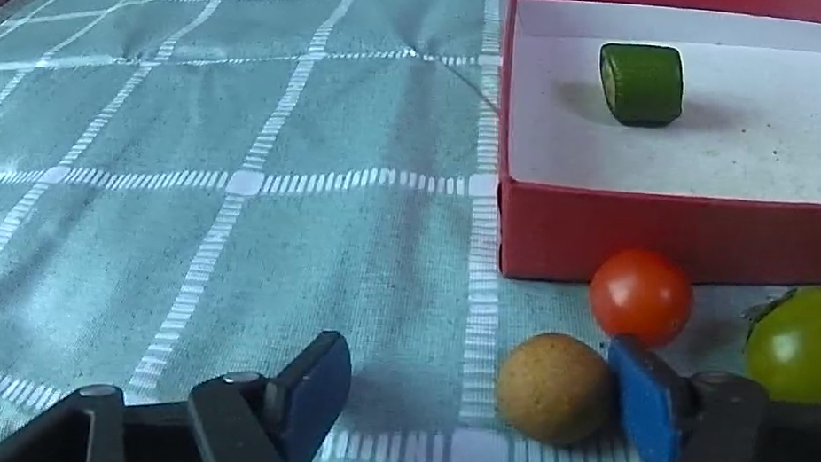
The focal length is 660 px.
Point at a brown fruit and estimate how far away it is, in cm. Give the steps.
Position in the image: (553, 399)
Endpoints: (555, 332), (555, 448)
Size in the image = 448 − 332 = 116 px
Actual size ≈ 2.7 cm
Depth = focal length × actual size / size in the image = 660 × 2.7 / 116 = 15.4 cm
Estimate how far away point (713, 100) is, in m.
0.283
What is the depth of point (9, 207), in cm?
21.9
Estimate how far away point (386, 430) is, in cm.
15.0
